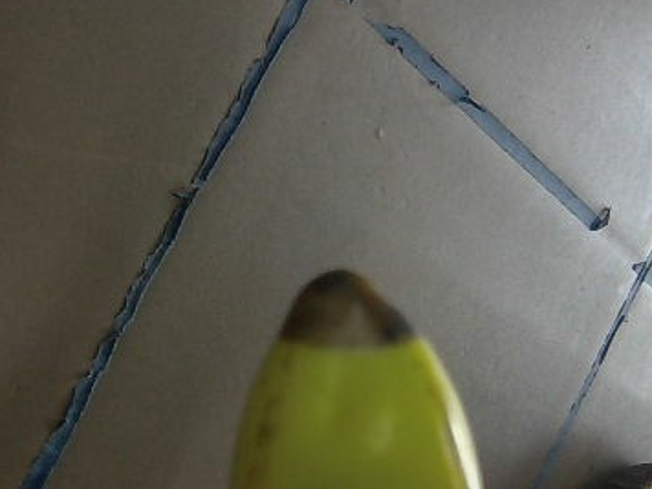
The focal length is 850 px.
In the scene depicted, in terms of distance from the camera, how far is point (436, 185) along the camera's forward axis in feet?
1.451

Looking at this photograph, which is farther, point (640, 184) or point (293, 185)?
point (640, 184)

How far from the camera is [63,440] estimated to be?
0.338m

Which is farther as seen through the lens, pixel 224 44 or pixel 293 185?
pixel 293 185

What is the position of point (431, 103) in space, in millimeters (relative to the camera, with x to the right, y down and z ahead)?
(52, -69, 419)

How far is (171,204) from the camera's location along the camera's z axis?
1.101ft

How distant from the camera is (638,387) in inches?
27.11

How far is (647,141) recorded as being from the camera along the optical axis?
57.4 cm

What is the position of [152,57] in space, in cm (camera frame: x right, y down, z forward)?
(-6.4, -6.9, 30.8)

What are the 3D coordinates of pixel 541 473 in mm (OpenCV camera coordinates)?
(153, 163, 624)

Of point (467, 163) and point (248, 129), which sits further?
point (467, 163)

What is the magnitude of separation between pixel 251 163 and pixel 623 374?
1.383 ft

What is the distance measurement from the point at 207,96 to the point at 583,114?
0.271 m

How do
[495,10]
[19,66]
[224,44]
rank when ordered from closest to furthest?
[19,66] < [224,44] < [495,10]

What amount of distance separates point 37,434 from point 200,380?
75 millimetres

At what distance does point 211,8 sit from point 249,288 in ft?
0.411

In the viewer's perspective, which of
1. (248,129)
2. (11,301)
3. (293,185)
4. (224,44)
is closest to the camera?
(11,301)

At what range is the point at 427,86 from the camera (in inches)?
16.28

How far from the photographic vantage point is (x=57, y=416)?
33.3 centimetres

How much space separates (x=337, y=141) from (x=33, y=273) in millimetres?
149

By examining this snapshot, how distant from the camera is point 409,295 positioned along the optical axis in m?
0.457

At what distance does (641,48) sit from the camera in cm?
53.3

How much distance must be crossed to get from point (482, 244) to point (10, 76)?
0.291 metres
